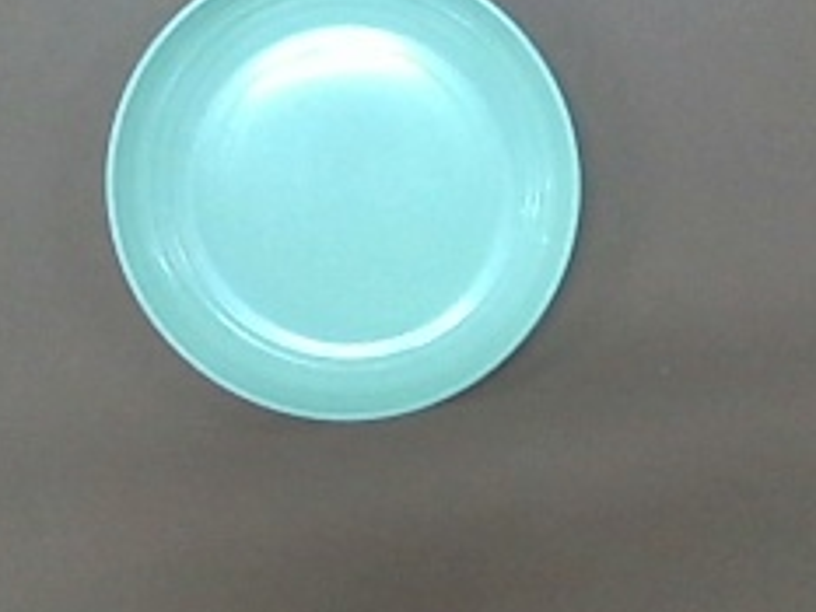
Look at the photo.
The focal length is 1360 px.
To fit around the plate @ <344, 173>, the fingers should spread 19.7 cm.
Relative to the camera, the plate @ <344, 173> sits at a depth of 58.7 cm.
